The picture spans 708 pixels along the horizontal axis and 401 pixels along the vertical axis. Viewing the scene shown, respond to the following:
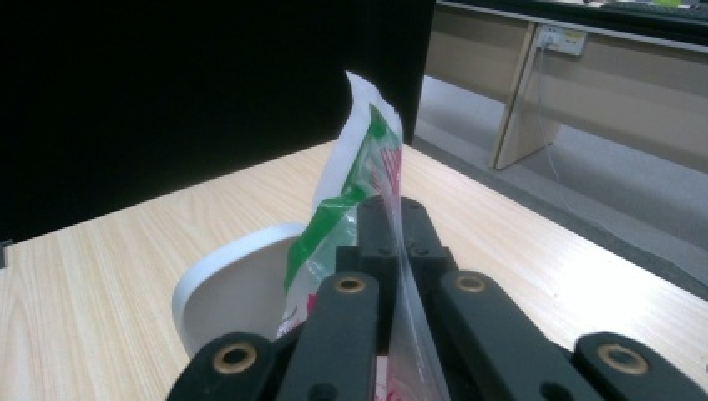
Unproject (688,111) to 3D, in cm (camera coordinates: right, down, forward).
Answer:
(110.0, -29.3, 118.4)

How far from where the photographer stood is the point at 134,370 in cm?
28.9

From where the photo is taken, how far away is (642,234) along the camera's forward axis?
1.462 metres

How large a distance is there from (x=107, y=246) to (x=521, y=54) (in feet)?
5.389

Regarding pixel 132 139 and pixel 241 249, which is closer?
pixel 241 249

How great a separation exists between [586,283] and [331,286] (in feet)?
1.307

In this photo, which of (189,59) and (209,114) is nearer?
(189,59)

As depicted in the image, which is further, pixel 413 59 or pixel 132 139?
pixel 413 59

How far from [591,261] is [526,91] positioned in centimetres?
141.1

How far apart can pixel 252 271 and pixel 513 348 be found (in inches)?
4.79

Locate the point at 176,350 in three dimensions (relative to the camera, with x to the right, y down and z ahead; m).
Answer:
(-0.149, 0.126, 0.304)

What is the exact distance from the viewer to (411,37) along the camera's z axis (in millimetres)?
1255

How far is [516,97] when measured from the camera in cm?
162.5

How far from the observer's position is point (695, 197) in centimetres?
166.5

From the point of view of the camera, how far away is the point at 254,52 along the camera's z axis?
87.2cm

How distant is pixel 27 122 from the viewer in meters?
0.635

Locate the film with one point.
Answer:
(368, 159)

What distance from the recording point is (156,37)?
0.711 meters
